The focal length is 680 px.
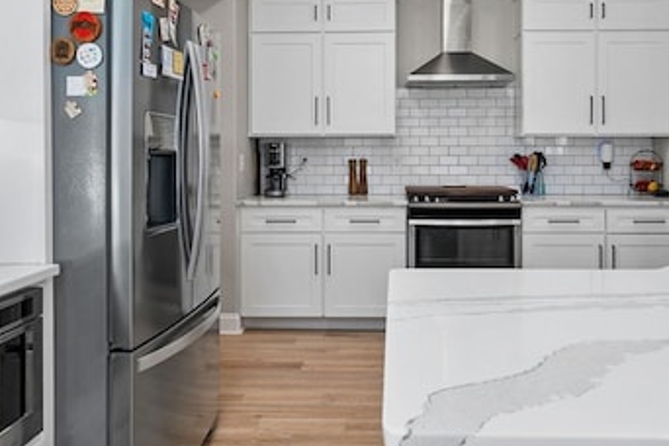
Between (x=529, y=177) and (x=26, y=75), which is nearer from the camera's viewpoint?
(x=26, y=75)

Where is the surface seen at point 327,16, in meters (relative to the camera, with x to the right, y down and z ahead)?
(-0.05, -1.47, 4.76)

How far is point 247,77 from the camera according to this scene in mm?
4833

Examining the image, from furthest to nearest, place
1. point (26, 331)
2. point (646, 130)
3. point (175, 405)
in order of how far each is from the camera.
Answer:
point (646, 130) > point (175, 405) > point (26, 331)

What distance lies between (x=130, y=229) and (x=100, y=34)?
1.97 ft

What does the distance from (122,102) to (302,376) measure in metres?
2.21

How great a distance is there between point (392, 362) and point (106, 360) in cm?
136

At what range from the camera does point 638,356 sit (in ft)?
3.39

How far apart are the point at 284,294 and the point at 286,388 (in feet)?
3.76

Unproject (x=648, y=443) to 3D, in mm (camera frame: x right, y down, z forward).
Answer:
(344, 239, 755)

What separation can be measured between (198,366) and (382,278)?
2.09m

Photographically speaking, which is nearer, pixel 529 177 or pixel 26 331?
pixel 26 331

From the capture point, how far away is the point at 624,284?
1.60 metres

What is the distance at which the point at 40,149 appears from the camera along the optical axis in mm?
2073

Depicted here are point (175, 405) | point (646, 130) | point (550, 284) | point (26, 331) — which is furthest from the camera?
point (646, 130)

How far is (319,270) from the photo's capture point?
4.73 m

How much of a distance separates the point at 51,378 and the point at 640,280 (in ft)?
5.49

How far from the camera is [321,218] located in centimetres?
469

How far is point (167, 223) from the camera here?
2.37 m

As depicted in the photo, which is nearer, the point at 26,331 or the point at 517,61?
the point at 26,331

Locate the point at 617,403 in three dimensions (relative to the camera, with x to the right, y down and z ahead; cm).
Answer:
(35, 22, 85)

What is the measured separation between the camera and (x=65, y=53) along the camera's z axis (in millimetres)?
2083

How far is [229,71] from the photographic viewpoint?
4.63 metres
